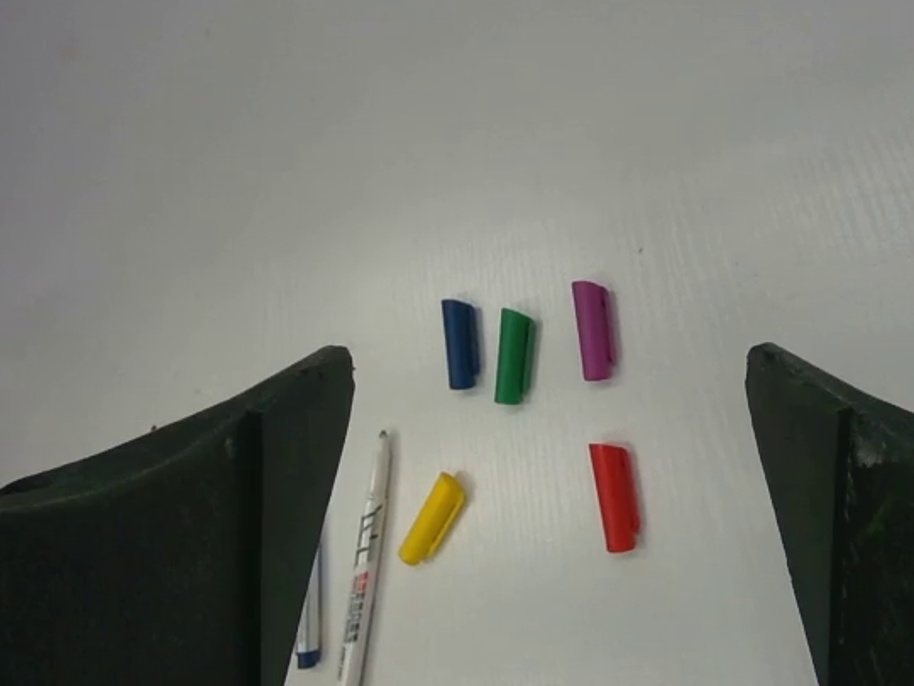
Viewed upside down, would the red cap at column 611, row 461 look lower in the photo than the blue cap at column 461, row 317?
No

If the wrist rolled 180 degrees so the camera is upside down, would the red cap at column 611, row 461 show up to the right or left of the blue cap at column 461, row 317?
Left

Suppose the blue cap at column 461, row 317 stays put and the gripper edges left from the camera's view. Does the gap between them shrink?
Yes

If the photo were flipped horizontally, which side would the red cap at column 611, row 461 be on, right or left?
Left

